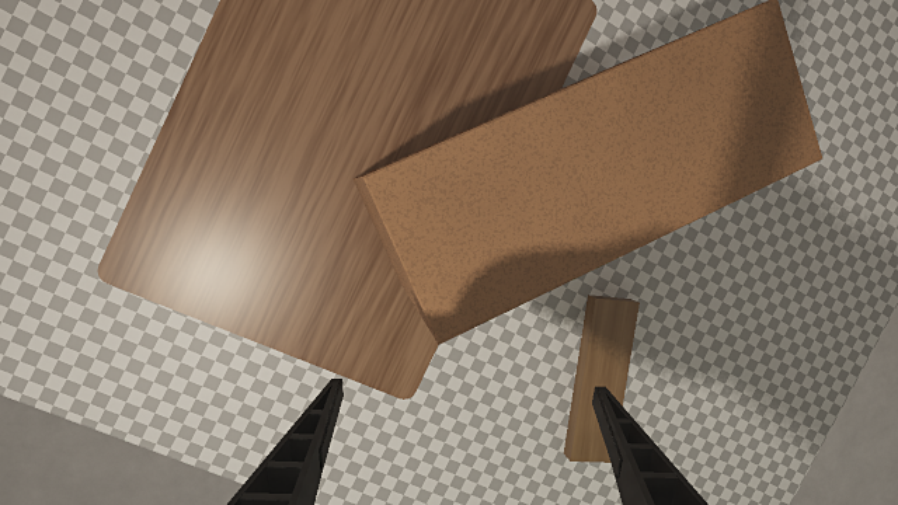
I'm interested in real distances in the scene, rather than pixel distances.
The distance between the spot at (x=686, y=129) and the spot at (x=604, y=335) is 187 millimetres.
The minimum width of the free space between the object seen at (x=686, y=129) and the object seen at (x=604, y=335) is 65 millimetres.
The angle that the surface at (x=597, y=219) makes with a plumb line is 90°.
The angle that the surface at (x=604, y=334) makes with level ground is 0°.
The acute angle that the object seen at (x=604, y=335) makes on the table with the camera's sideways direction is 83°.
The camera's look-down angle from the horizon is 77°.
